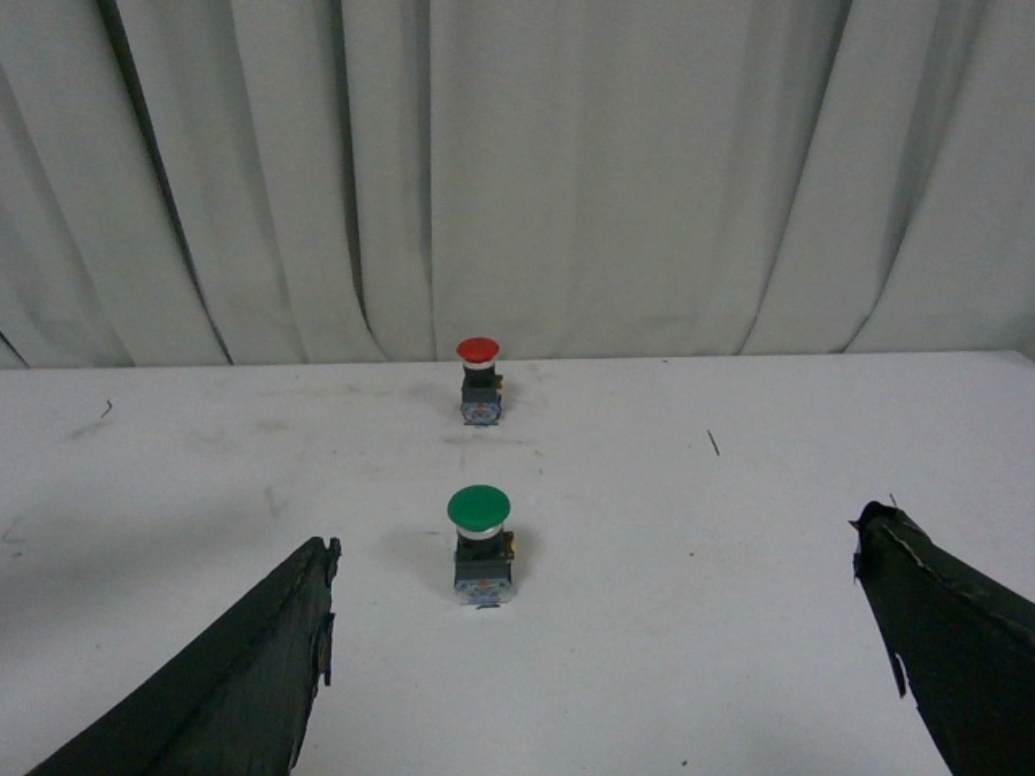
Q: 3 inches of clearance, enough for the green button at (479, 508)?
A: Yes.
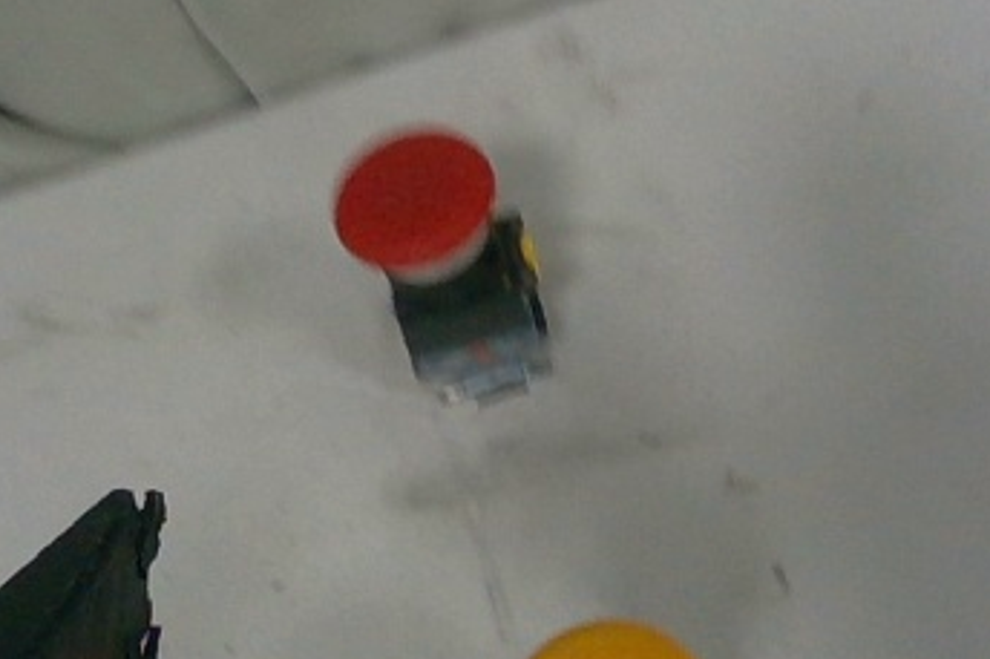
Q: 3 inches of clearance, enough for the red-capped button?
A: Yes.
